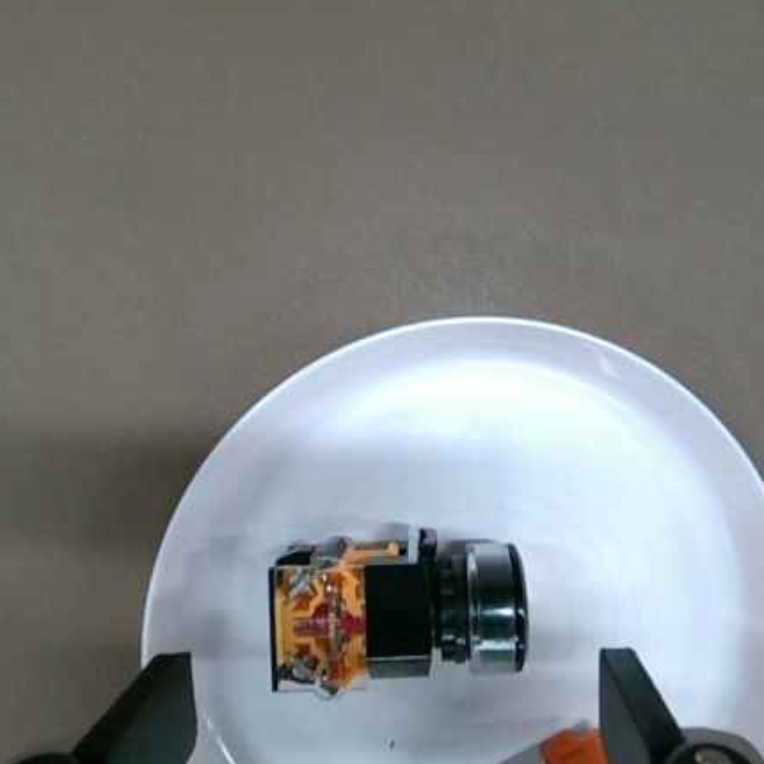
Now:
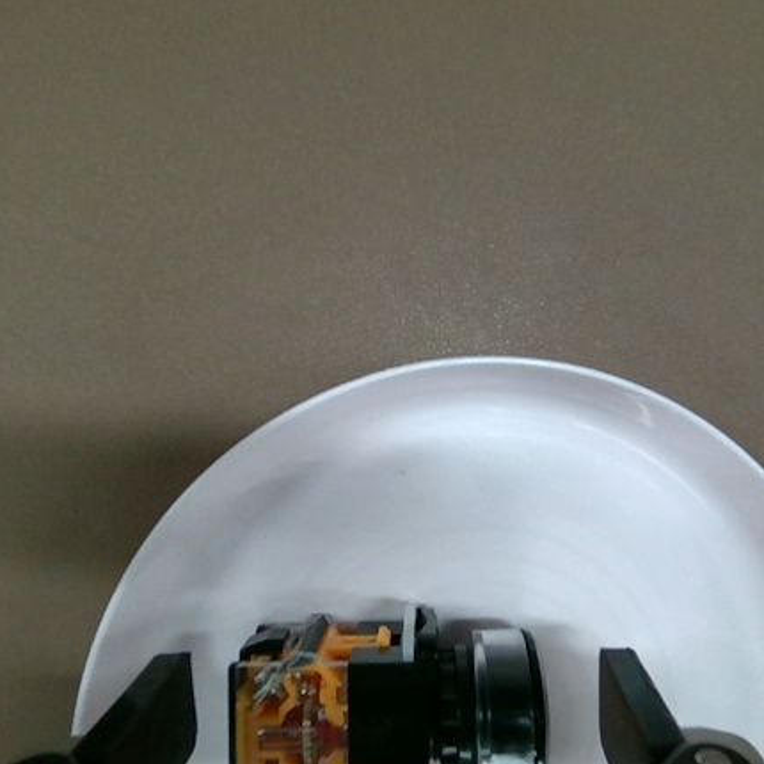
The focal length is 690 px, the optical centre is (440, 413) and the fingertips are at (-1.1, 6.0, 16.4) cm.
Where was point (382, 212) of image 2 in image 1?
[384, 200]
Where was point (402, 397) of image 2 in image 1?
[402, 353]
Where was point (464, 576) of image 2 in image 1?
[459, 503]
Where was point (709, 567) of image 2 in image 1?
[668, 496]
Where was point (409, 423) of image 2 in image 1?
[409, 376]
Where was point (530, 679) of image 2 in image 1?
[513, 580]
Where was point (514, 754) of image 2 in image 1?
[499, 638]
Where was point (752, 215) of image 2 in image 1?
[700, 195]
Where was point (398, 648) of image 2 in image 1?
[405, 556]
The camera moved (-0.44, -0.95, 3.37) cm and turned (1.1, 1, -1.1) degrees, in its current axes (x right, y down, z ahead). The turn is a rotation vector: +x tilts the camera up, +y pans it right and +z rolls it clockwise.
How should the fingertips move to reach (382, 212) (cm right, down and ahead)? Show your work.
Match in image 1: (384, 200)
Lens distortion: small
With the camera's turn undone = (384, 200) rotated by (-1.1, -1, 1.1) degrees = (376, 213)
Parallax in x = 376 - 382 = -6 px, too small to triangulate
Estimated depth ≈ 17.0 cm
Right of the camera = (x - centre x) * depth / focal length = (382 - 440) * 17.0 / 690 = -1.4 cm
Down from the camera = (y - centre y) * depth / focal length = (212 - 413) * 17.0 / 690 = -5.0 cm
From the fingertips = (right, down, depth) - fingertips = (-1.4, -5.0, 17.0) - (-1.1, 6.0, 16.4) = (-0.3, -11.0, 0.6) cm
Between the fingers? no
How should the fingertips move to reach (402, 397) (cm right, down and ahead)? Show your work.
Match in image 1: (402, 353)
Lens distortion: small
With the camera's turn undone = (402, 353) rotated by (-1.1, -1, 1.1) degrees = (391, 365)
Parallax in y = 365 - 397 = -32 px
Pixels from centre = 365 - 413 = -48 px
Depth = (focal length * move down - pixels from centre * move ahead) / parallax = (690 * (-0.95) - (-48) * 3.37) / (-32) = (-655.5 - (-161.76)) / (-32) = -493.74 / (-32) = 15.4 cm
Right of the camera = (x - centre x) * depth / focal length = (402 - 440) * 15.4 / 690 = -0.8 cm
Down from the camera = (y - centre y) * depth / focal length = (397 - 413) * 15.4 / 690 = -0.4 cm
From the fingertips = (right, down, depth) - fingertips = (-0.8, -0.4, 15.4) - (-1.1, 6.0, 16.4) = (0.3, -6.4, -1.0) cm
Between the fingers? no
